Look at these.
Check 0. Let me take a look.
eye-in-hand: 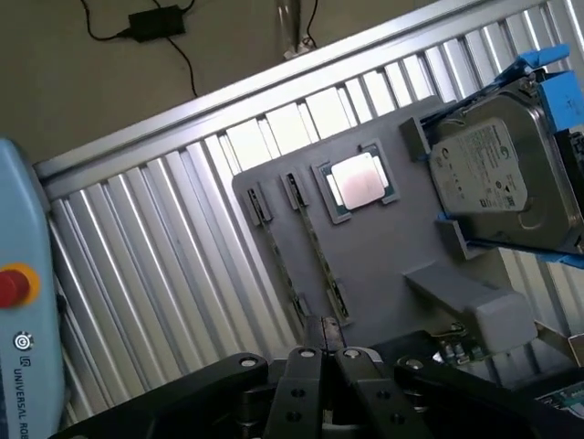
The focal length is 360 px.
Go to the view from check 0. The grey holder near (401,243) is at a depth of 33.0 cm.
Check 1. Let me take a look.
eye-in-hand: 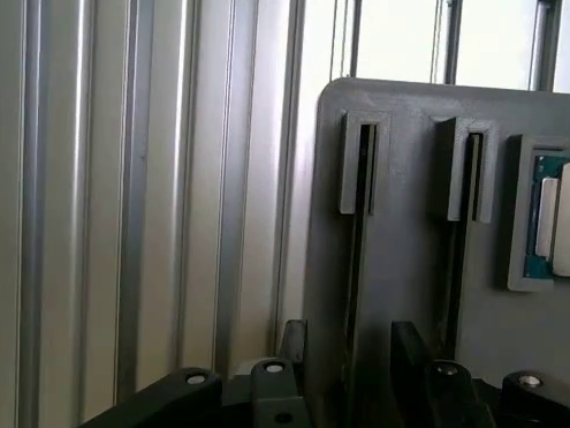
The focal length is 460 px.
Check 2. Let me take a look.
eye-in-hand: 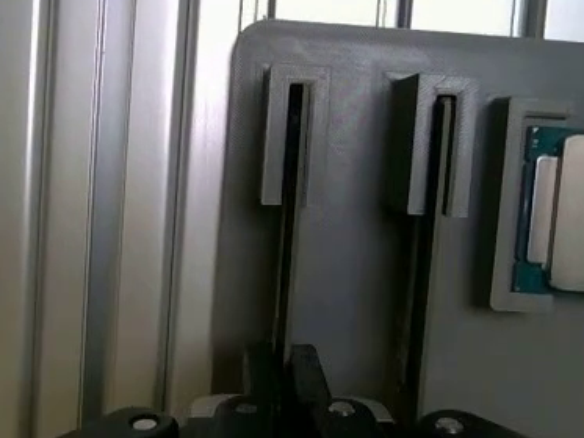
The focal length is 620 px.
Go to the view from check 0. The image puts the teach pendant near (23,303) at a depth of 29.9 cm.
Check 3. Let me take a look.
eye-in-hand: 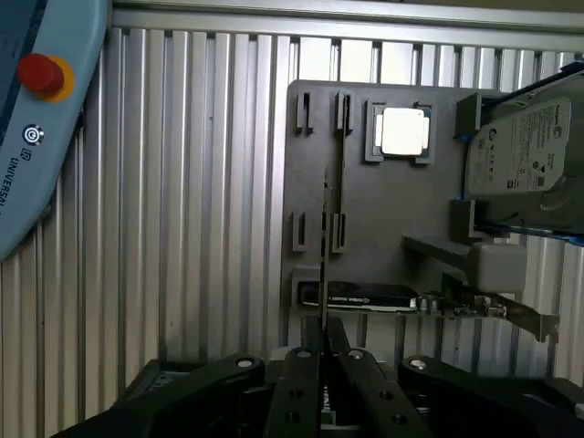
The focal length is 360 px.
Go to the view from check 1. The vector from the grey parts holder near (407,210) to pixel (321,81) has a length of 6.1 cm.
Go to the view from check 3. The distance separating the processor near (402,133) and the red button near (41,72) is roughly 30.2 cm.
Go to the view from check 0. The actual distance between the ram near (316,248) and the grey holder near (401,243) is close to 7.8 cm.
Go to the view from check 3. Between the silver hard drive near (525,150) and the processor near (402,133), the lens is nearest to the silver hard drive.
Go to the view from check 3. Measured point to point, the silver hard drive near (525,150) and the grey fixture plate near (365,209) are 13.6 cm apart.
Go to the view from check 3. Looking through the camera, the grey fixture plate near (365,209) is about 34.2 cm away.
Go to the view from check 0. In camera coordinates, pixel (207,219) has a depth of 34.3 cm.
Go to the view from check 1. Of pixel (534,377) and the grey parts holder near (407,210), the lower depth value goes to pixel (534,377).
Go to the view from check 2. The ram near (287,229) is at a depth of 16.5 cm.
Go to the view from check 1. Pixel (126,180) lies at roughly 18.9 cm from the camera.
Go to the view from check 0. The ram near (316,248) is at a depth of 33.0 cm.
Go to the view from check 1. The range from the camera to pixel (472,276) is 17.3 cm.
